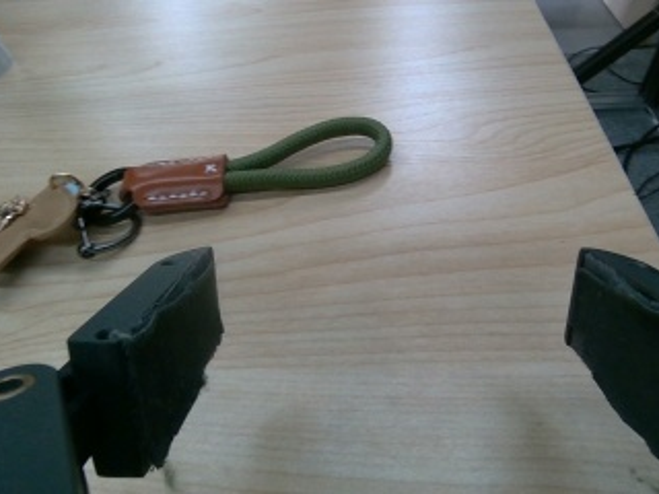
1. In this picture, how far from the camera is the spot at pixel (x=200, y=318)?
I'd say 8.7 cm.
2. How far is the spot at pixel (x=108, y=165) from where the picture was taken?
Around 19.6 cm.
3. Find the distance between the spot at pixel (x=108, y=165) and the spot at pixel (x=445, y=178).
Somewhere around 14.2 cm.
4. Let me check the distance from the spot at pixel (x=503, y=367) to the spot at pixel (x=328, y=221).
My estimate is 7.6 cm.
